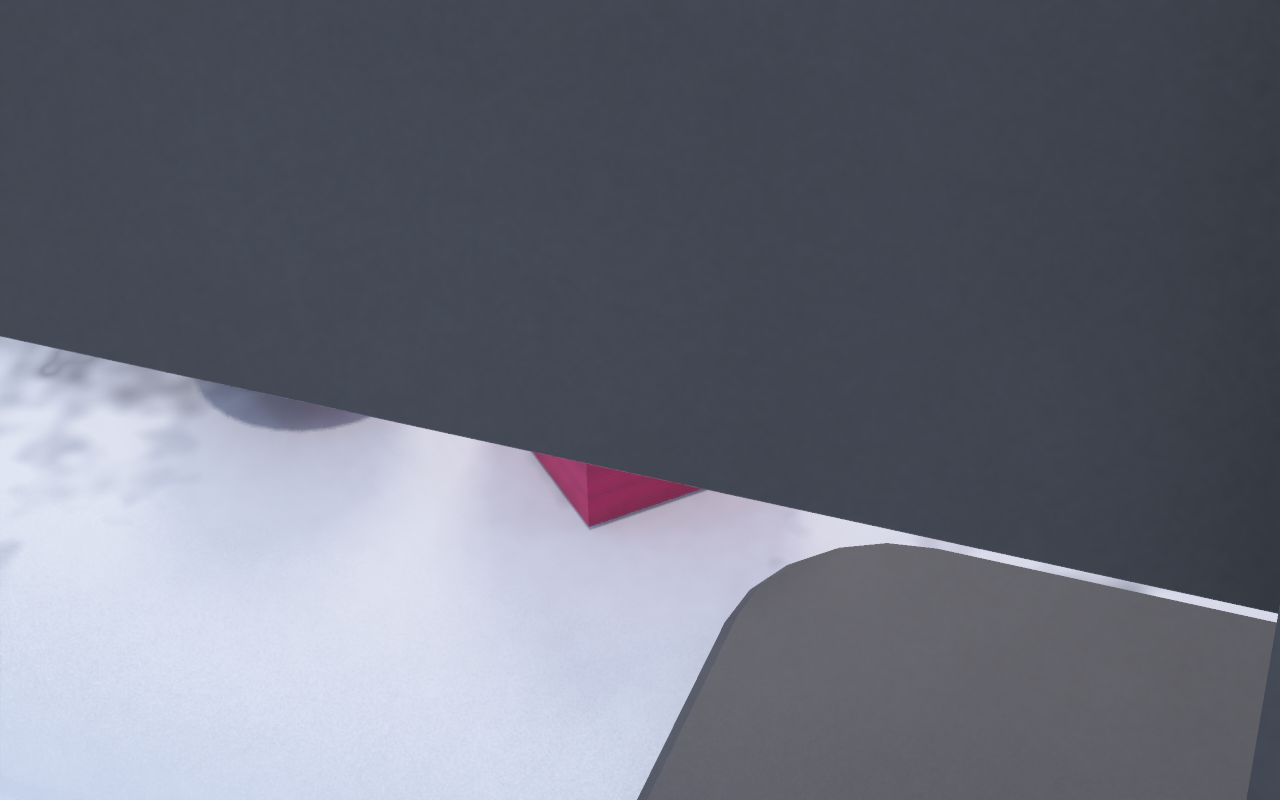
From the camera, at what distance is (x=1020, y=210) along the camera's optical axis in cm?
25.4

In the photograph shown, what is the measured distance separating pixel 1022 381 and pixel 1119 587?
0.149 metres

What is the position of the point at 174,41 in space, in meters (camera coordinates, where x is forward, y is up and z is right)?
(0.278, 0.037, -0.048)

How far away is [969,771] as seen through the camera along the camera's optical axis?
0.365 metres

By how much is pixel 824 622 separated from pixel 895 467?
113mm

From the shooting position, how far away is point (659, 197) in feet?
0.880

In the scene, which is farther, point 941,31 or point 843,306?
point 843,306

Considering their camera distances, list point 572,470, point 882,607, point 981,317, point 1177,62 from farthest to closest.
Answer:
point 572,470 → point 882,607 → point 981,317 → point 1177,62

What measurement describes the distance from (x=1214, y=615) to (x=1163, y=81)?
0.163 m

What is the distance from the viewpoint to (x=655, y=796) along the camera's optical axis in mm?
362

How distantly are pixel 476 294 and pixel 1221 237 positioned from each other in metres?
0.080

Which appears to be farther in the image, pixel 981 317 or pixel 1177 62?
pixel 981 317

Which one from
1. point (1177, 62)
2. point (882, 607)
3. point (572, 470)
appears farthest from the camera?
point (572, 470)

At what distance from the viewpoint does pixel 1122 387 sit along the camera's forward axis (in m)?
0.262

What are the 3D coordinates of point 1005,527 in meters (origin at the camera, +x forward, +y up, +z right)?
(0.278, -0.013, 0.038)

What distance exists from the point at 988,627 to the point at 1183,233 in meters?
0.146

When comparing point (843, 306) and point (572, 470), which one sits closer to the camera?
point (843, 306)

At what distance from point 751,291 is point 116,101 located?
0.236ft

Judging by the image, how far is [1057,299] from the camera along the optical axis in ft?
0.849

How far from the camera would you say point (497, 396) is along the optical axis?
29.2 cm

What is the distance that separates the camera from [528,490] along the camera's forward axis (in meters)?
0.429

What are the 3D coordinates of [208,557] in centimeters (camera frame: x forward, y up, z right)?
(41.8, -2.5, -6.7)

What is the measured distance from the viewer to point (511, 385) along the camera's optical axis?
0.954ft
